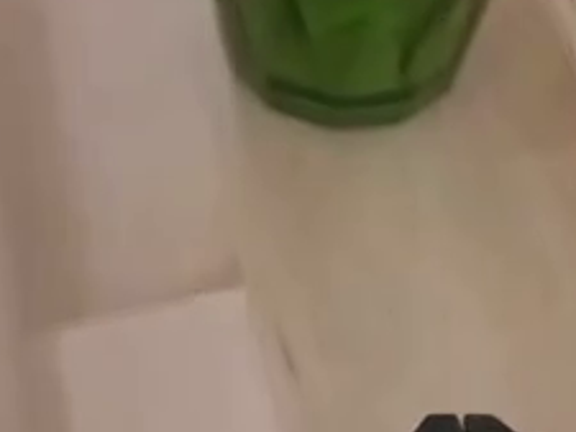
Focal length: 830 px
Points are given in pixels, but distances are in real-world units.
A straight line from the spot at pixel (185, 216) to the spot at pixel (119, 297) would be 0.024 metres long.
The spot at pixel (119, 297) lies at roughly 0.183 metres from the camera.
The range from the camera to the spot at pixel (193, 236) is 0.190 metres.
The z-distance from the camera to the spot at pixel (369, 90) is 0.191 metres.
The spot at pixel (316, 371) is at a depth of 0.174 metres.
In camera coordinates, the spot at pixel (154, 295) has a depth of 0.184 metres.
